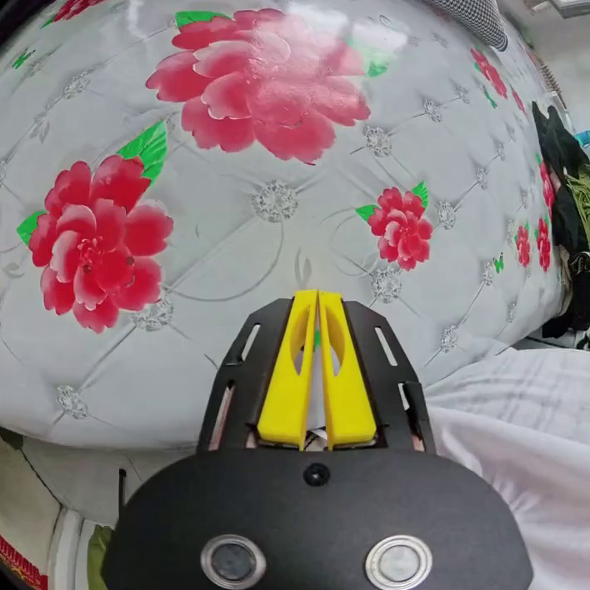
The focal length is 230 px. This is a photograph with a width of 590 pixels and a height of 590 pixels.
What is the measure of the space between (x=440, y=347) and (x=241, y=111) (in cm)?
27.9

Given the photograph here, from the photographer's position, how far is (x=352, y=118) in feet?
0.517

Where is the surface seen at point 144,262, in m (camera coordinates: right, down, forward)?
(-0.098, -0.021, 0.135)

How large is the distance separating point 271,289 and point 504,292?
0.325 m

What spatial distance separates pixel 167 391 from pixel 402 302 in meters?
0.198

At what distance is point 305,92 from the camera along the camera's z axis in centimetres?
14.5

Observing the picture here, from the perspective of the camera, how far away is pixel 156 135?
12.4 cm

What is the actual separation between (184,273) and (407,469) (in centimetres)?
15.0

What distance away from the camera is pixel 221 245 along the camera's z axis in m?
0.147

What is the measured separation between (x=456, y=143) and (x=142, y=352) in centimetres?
35.9

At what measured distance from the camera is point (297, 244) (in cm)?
16.0

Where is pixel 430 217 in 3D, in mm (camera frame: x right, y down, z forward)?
(126, -73, 190)

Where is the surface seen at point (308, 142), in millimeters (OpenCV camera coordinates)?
(8, -113, 152)

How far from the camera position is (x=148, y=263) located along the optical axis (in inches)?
5.35

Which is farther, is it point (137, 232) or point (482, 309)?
point (482, 309)

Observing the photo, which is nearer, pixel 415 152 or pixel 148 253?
pixel 148 253

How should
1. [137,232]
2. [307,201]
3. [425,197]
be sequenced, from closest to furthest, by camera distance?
[137,232], [307,201], [425,197]

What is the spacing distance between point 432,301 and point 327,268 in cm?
11.7

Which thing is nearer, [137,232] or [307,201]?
[137,232]

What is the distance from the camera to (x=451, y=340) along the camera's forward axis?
21.5 cm

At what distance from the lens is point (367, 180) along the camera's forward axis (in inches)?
6.61

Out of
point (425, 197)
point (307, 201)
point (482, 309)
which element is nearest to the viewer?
point (307, 201)

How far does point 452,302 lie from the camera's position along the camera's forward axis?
0.209 m
